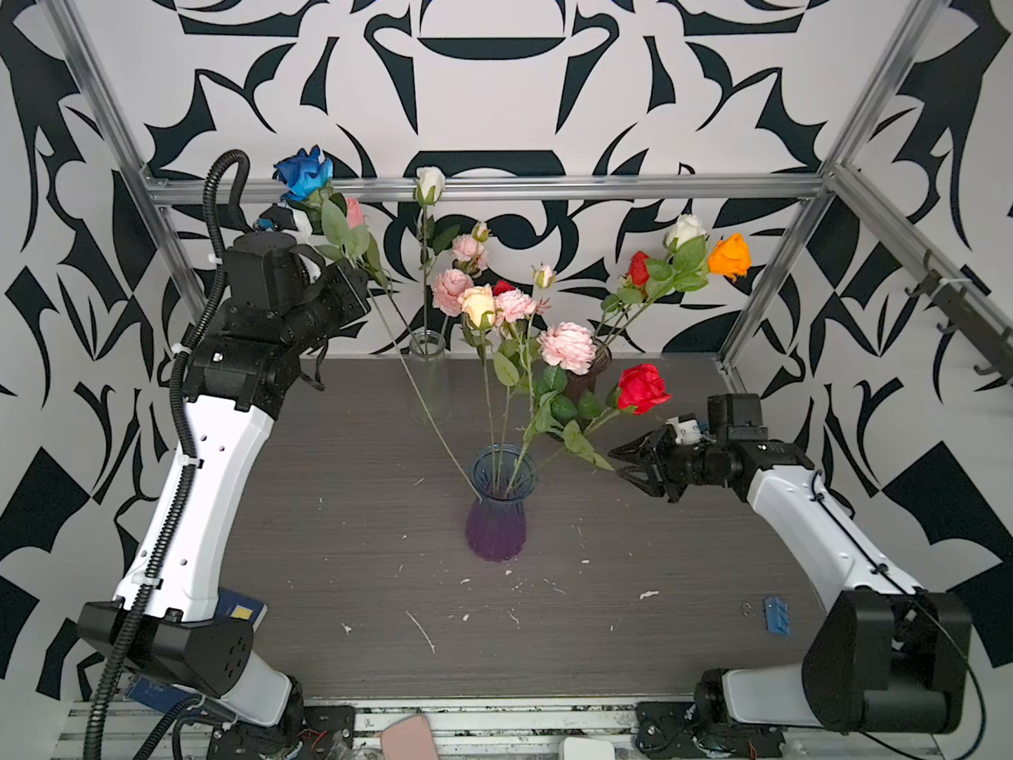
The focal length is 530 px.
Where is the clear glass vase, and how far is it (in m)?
(429, 372), 1.047 m
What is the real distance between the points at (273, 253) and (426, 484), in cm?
63.2
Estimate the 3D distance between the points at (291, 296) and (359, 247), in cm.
19.7
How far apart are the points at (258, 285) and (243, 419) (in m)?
0.122
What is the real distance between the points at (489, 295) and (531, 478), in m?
0.273
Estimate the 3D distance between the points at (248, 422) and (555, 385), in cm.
41.9
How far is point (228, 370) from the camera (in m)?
0.463
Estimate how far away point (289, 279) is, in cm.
50.1
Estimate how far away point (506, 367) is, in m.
0.768
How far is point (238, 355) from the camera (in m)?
0.471
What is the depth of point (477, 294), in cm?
69.8
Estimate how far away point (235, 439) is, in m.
0.449
